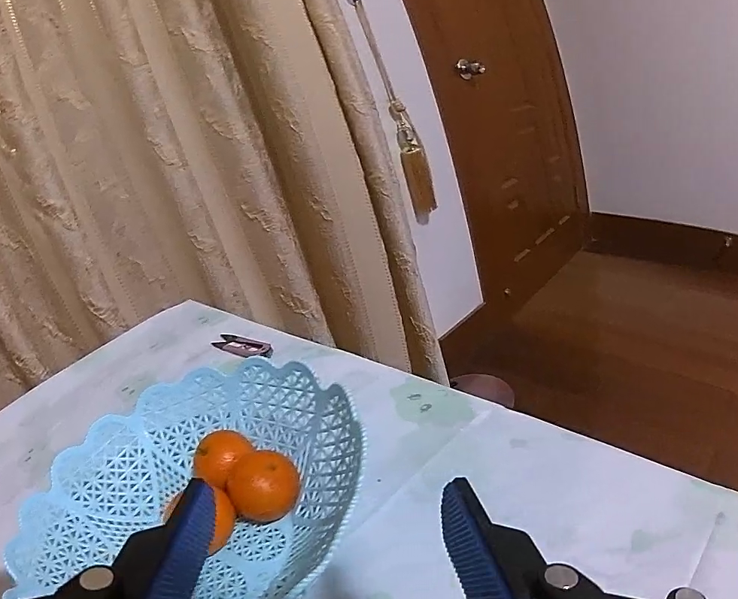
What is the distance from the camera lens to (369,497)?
0.746 ft

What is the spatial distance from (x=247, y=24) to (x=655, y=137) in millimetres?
1795

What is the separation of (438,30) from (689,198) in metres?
1.337

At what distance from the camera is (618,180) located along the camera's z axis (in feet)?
6.449

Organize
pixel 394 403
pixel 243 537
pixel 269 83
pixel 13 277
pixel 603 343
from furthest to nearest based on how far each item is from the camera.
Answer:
1. pixel 603 343
2. pixel 269 83
3. pixel 13 277
4. pixel 394 403
5. pixel 243 537

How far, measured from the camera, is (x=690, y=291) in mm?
1615

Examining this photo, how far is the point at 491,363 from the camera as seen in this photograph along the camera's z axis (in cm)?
155.8

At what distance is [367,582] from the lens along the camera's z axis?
0.179 metres

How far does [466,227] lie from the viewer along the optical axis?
4.879ft

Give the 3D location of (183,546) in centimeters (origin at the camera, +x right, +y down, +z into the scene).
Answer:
(-3.9, 5.2, 8.2)

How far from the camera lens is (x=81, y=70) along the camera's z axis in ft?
2.124

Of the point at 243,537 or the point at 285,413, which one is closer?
the point at 243,537

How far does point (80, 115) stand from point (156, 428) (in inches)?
27.15

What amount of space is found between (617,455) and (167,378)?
0.396 meters

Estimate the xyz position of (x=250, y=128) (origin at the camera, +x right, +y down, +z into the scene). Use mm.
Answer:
(-218, -336, 833)

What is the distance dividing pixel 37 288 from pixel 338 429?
28.64 inches

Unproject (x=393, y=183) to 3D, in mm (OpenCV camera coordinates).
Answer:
(57, -257, 998)

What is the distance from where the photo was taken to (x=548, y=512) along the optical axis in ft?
0.621

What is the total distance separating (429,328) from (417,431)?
0.879 m

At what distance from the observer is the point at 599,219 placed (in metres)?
2.124

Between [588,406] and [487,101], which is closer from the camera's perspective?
[588,406]

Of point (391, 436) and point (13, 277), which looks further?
point (13, 277)

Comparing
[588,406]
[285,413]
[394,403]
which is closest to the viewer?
[285,413]
